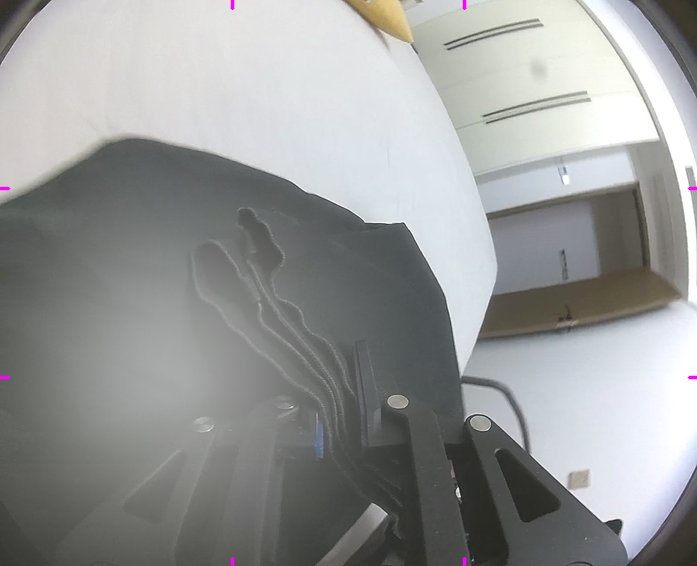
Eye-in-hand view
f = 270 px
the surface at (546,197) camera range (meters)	2.10
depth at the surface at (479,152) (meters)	2.14
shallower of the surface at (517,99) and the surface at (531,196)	surface at (517,99)
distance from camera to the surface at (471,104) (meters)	1.93
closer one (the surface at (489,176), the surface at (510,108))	surface at (510,108)
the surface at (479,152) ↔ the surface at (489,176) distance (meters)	0.33
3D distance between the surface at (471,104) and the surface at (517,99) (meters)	0.49
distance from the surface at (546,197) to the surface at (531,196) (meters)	0.17
